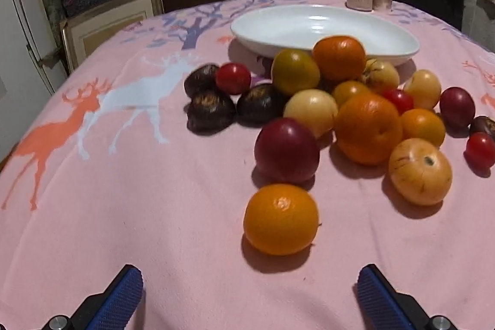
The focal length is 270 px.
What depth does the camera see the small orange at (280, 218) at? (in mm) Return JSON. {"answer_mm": 117}
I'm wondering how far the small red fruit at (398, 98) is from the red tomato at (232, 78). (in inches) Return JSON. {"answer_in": 5.5}
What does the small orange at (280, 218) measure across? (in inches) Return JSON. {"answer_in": 1.4}
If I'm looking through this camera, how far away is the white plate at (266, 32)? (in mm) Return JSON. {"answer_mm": 344}
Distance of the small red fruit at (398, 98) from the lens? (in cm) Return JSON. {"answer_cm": 18.8}
